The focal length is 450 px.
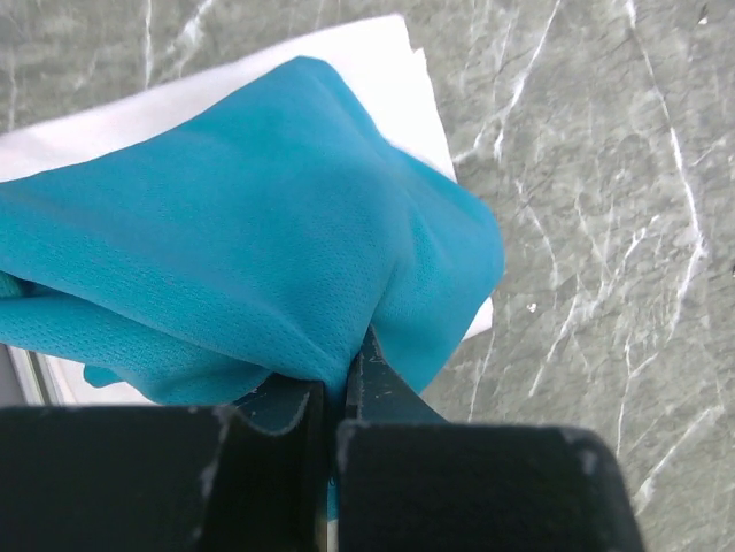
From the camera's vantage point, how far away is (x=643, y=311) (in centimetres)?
34.4

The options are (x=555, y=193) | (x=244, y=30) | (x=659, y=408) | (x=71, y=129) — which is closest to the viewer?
(x=71, y=129)

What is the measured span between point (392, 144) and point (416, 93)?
1.66 inches

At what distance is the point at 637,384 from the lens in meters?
0.348

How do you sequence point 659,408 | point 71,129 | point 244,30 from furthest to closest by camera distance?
point 659,408, point 244,30, point 71,129

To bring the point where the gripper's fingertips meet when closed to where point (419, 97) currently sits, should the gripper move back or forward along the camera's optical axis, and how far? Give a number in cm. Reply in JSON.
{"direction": "forward", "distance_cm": 13.7}

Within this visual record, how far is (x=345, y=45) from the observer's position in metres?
0.277

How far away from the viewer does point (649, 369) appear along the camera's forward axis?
0.349 metres

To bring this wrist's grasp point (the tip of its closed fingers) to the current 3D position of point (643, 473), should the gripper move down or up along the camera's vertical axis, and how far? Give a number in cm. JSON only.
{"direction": "down", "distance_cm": 13.7}

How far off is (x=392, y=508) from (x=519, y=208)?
1.054 feet

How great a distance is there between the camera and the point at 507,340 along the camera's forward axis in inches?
12.99

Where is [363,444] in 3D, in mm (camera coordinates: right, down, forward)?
(0, 12, 32)

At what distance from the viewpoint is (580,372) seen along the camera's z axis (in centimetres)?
34.0

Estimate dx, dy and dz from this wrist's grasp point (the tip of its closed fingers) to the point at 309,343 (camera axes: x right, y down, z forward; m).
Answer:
(-0.008, -0.002, -0.040)

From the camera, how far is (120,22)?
0.279m

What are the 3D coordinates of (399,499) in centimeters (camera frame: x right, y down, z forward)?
(0.2, 1.5, 3.0)

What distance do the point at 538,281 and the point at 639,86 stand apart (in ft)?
0.537

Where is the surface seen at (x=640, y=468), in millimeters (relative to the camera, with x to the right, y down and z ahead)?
(218, 151, 353)

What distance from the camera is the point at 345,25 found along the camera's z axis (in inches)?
11.00

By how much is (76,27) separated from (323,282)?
0.889 feet

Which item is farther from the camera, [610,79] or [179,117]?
[610,79]

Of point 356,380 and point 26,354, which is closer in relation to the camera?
point 356,380

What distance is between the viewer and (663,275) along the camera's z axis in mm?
345

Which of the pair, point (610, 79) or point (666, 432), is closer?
point (610, 79)

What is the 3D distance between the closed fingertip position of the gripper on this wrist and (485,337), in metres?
0.202

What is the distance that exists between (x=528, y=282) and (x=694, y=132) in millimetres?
175

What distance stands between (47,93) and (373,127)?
0.204 metres
